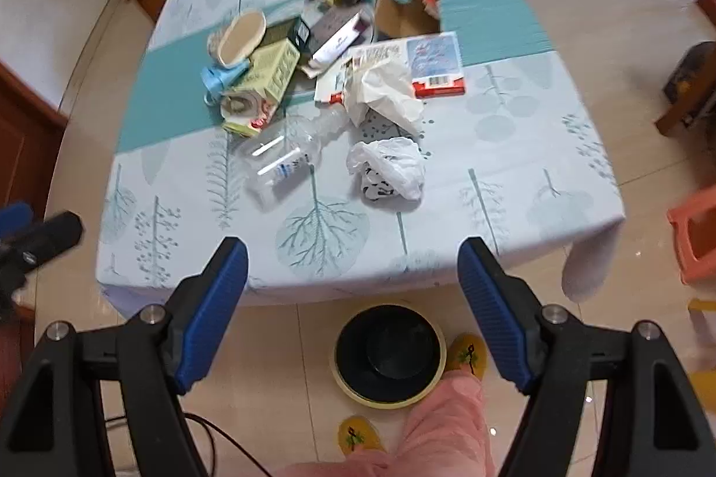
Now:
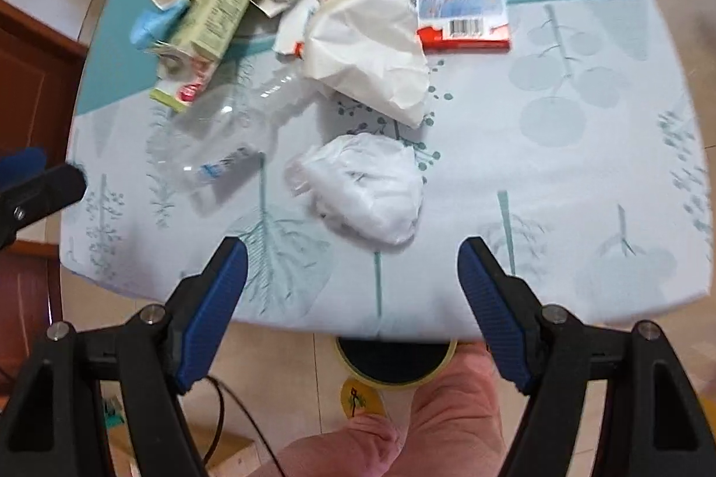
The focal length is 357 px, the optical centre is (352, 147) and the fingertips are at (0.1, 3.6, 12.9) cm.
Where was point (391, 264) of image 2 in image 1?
[409, 219]
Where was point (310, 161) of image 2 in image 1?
[365, 147]
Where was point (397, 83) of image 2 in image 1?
[407, 107]
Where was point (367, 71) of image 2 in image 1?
[392, 99]
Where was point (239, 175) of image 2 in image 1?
[295, 180]
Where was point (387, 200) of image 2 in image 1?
[407, 169]
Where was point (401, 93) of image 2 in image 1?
[409, 113]
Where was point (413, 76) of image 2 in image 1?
[415, 104]
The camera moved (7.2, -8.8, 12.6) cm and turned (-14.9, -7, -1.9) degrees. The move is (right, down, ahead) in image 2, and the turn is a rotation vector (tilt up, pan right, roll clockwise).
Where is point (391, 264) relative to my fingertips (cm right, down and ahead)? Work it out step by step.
In image 1: (409, 219)
Lens distortion: small
Corrected for the turn = (409, 219) rotated by (14.9, 7, 1.9) degrees = (453, 128)
Parallax in y = 128 - 264 = -136 px
Pixels from centre = 128 - 147 = -19 px
Depth = (focal length · move down - pixels from centre · move ahead) / parallax = (357 · (-8.8) - (-19) · 12.6) / (-136) = (-3141.6 - (-239.4)) / (-136) = -2902.2 / (-136) = 21.3 cm
Right of the camera ≈ 2.4 cm
Down from the camera ≈ 7.3 cm
Offset = (right, down, depth) - fingertips = (2.4, 7.3, 21.3) - (0.1, 3.6, 12.9) = (2.3, 3.7, 8.4) cm
Is that point where the fingertips would close? no
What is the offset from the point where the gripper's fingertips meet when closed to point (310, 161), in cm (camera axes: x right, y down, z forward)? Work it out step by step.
In image 1: (365, 147)
Lens distortion: small
Corrected for the turn = (365, 147) rotated by (14.9, 7, 1.9) degrees = (412, 53)
Parallax in y = 53 - 161 = -108 px
Pixels from centre = 53 - 147 = -94 px
Depth = (focal length · move down - pixels from centre · move ahead) / parallax = (357 · (-8.8) - (-94) · 12.6) / (-108) = (-3141.6 - (-1184.4)) / (-108) = -1957.2 / (-108) = 18.1 cm
Right of the camera = (x - centre x) · depth / focal length = (310 - 352) · 18.1 / 357 = -2.1 cm
Down from the camera = (y - centre y) · depth / focal length = (161 - 147) · 18.1 / 357 = 0.7 cm
Offset = (right, down, depth) - fingertips = (-2.1, 0.7, 18.1) - (0.1, 3.6, 12.9) = (-2.2, -2.9, 5.2) cm
Is that point where the fingertips would close? no
